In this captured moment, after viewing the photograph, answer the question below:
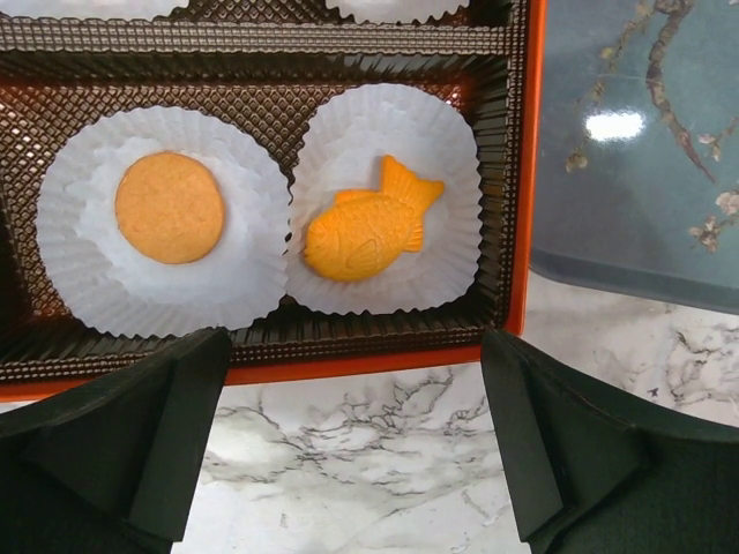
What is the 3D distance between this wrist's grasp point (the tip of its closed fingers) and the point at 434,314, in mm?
44

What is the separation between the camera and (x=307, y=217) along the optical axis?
0.184 m

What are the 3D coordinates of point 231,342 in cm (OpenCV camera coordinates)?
(-4.9, 2.1, 15.7)

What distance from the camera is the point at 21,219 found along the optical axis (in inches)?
6.76

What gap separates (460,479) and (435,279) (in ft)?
0.406

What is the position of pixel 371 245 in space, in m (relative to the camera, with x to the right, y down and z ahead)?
(-0.001, -0.015, 0.183)

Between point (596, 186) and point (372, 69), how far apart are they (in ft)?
0.390

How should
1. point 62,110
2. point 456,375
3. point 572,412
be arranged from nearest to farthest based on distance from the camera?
1. point 572,412
2. point 62,110
3. point 456,375

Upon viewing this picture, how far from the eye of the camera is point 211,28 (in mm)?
134

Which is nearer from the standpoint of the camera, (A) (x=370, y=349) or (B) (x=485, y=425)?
(A) (x=370, y=349)

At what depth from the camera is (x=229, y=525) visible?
0.762 feet

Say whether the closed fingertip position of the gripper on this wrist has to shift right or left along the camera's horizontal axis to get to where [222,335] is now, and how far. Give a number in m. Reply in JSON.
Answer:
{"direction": "left", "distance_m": 0.042}

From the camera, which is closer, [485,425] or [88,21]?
[88,21]

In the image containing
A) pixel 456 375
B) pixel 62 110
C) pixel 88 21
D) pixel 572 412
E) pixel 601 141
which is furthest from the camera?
pixel 456 375

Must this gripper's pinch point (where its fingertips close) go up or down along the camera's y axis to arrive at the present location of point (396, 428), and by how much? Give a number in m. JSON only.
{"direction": "down", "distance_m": 0.056}

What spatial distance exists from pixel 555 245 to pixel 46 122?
0.216 meters

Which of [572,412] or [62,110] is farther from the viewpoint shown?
[62,110]

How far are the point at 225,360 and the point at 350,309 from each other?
5.6 cm

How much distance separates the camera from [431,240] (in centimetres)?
19.3

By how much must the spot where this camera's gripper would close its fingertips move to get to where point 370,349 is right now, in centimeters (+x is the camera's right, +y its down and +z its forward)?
(0.6, 0.5, 1.4)

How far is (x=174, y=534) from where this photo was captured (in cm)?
11.2

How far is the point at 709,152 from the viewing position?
211 mm

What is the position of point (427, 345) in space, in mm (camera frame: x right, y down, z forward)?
(20, 23, 165)

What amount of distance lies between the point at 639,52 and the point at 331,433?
0.736ft

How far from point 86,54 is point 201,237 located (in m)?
0.071

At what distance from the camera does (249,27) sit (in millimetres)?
135

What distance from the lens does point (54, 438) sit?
0.228ft
